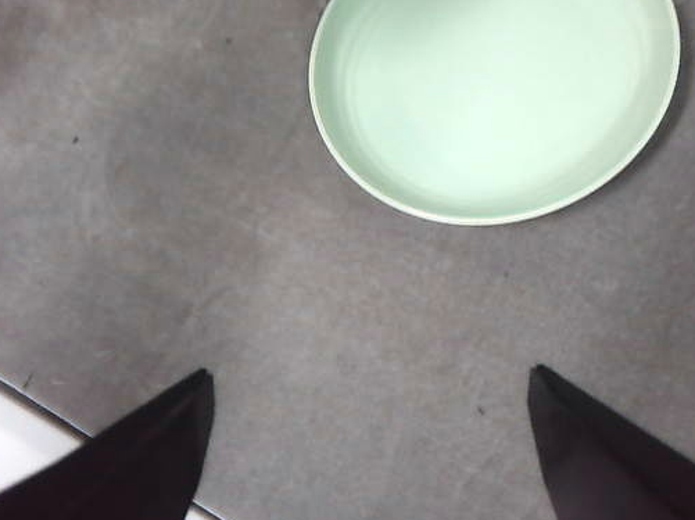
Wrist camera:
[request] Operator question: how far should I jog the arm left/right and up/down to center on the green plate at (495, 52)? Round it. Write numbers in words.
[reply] Three inches right, two inches up
